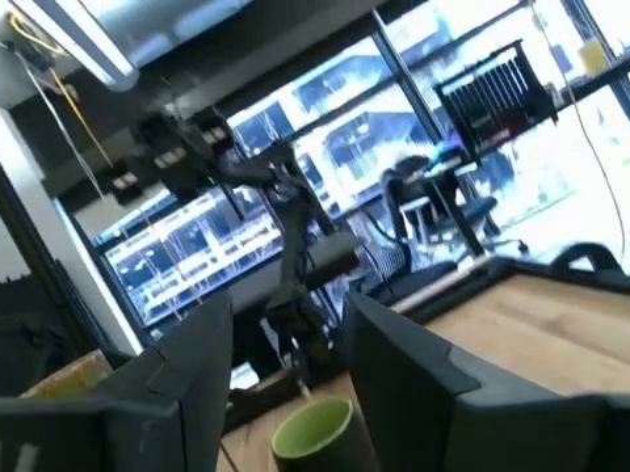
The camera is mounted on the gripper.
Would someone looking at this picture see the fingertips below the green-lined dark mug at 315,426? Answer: No.
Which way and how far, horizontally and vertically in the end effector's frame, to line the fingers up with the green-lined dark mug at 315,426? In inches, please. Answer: To center the green-lined dark mug at 315,426 on the tool axis, the gripper moves 2.1 inches to the right and 10.9 inches down.
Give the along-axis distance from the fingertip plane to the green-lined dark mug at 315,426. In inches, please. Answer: 9.5 inches more.
